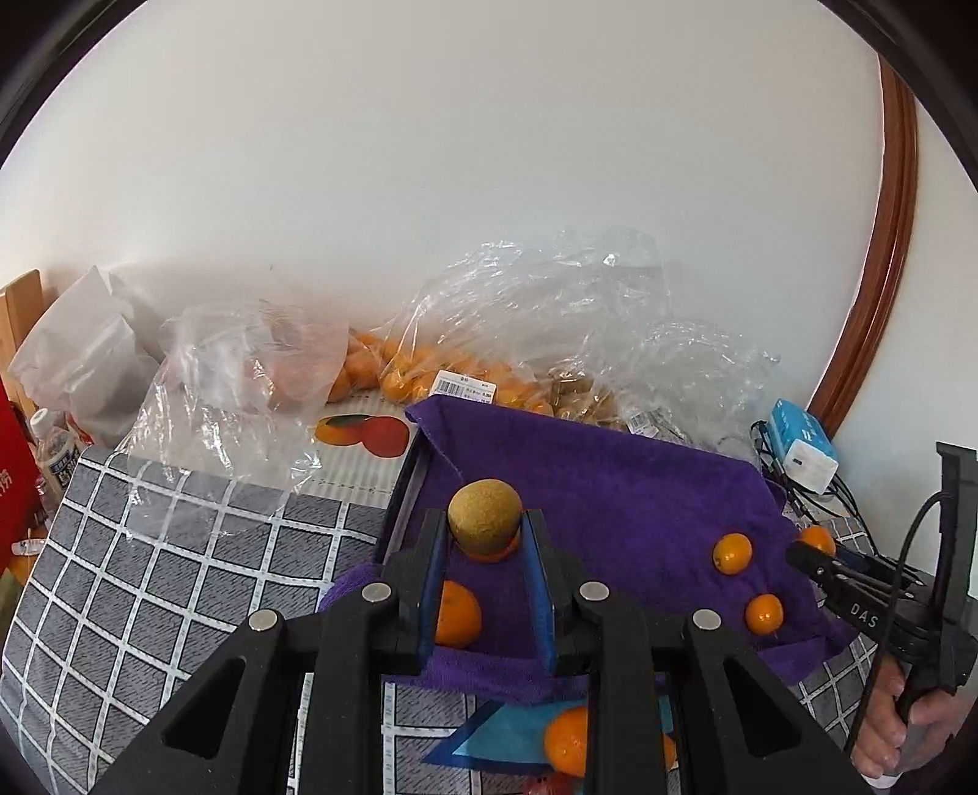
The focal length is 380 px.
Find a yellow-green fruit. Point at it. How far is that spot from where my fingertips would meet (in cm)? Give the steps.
Where the fingertips would meet: at (483, 522), depth ≈ 13.1 cm
Yellow-green fruit: at (483, 509), depth ≈ 11.0 cm
Ahead = object depth - fingertip depth = 11.0 - 13.1 = -2.1 cm
Right of the fingertips ≈ 0.0 cm
Down from the fingertips ≈ -1.0 cm
Total distance = sqrt(ahead^2 + right^2 + down^2) = sqrt((-2.1)^2 + 0.0^2 + (-1.0)^2) = 2.3 cm
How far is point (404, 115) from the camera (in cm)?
27.8
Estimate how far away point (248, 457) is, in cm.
23.0
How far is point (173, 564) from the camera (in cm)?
16.5
